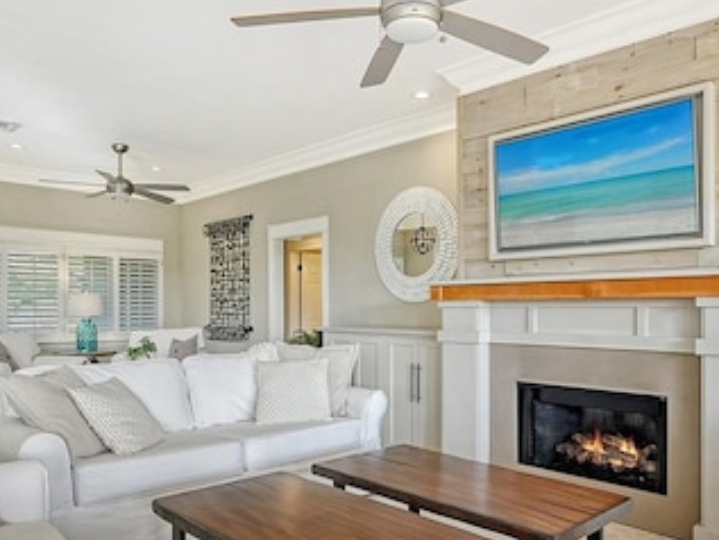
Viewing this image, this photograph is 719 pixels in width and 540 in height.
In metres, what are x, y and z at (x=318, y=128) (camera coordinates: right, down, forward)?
(-0.34, -1.19, 5.29)

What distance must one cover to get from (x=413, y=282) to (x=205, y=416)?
6.87 ft

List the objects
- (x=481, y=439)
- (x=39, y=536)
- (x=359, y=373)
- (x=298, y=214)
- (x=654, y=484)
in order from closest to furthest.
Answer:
1. (x=39, y=536)
2. (x=654, y=484)
3. (x=481, y=439)
4. (x=359, y=373)
5. (x=298, y=214)

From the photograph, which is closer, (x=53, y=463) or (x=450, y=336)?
(x=53, y=463)

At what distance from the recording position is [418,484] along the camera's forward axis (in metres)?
2.48

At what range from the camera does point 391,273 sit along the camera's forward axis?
524 cm

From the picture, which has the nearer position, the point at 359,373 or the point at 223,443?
the point at 223,443

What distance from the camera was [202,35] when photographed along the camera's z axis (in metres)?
3.50

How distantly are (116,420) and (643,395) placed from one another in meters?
2.75

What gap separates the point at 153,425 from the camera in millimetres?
3218

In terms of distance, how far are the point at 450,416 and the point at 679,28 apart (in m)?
2.56

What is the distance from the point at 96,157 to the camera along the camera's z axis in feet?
20.9

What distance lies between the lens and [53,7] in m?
3.20

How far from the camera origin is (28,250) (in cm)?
706

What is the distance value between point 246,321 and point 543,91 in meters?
4.32

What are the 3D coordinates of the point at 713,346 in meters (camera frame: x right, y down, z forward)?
(1.69, 0.37, 2.88)

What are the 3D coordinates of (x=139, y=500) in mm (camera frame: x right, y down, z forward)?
(-1035, 1090, 2864)

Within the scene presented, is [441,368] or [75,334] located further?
[75,334]

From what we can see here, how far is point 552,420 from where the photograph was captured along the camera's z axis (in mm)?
3688

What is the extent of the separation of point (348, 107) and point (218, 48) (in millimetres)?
1293

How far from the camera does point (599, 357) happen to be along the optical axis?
341 centimetres

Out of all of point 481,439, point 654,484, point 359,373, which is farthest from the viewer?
point 359,373

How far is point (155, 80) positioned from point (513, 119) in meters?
2.37
